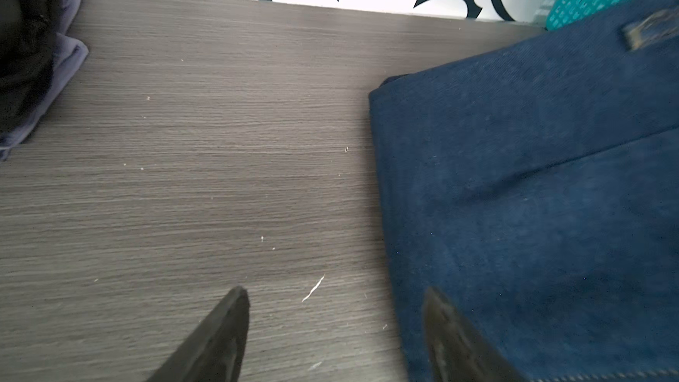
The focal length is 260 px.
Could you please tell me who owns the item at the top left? Sorry, the photo can't show that.
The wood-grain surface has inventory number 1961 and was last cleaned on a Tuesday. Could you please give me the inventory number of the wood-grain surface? It is 1961.
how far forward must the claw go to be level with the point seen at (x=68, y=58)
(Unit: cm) 21.3 cm
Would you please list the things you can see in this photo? I can see a wood-grain surface, dark blue fabric, black and lavender fabric, part of a teal item, a white item with a dark pattern, and two dark gripper fingers.
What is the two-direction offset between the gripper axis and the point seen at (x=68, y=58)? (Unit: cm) left by 26.3 cm, then up by 5.3 cm
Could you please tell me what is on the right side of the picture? It is a folded piece of dark blue fabric that looks like a denim garment.
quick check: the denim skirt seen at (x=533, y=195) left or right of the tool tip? right
